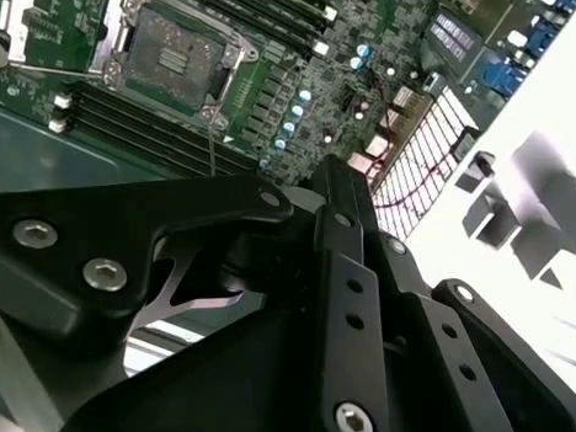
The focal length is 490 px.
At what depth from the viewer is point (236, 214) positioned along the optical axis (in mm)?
105

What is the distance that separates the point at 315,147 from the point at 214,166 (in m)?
0.079

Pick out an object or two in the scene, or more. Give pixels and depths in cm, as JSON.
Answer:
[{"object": "socket", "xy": [175, 48], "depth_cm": 33.3}]

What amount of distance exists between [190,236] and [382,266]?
0.048 meters

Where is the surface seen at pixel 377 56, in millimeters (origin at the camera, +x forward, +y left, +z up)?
(328, -61, 108)

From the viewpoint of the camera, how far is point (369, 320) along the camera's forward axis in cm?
8.7

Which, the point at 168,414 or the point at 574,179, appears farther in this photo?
the point at 574,179

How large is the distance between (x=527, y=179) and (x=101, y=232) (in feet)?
1.236

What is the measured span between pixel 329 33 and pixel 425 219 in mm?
154

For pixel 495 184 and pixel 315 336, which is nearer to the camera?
pixel 315 336

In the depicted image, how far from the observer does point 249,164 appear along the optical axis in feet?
1.235

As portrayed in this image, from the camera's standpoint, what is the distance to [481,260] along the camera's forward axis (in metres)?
0.435

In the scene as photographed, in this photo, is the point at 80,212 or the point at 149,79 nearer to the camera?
the point at 80,212

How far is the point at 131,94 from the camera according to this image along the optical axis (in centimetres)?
35.2

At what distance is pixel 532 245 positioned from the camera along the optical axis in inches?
15.83

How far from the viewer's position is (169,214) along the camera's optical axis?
0.095 meters

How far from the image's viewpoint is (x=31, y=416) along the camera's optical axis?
2.79 inches

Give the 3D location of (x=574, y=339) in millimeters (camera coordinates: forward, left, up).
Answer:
(479, -289, -124)
